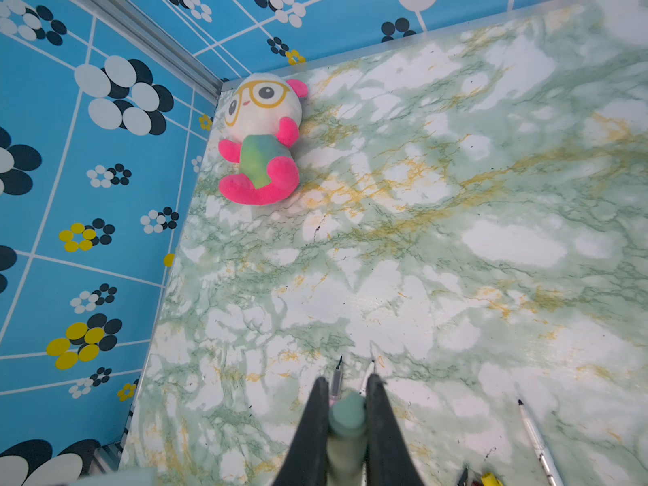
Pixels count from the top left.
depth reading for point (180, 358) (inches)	18.9
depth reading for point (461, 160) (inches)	11.4
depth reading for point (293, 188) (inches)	15.2
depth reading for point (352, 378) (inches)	12.2
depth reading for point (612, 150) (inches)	8.7
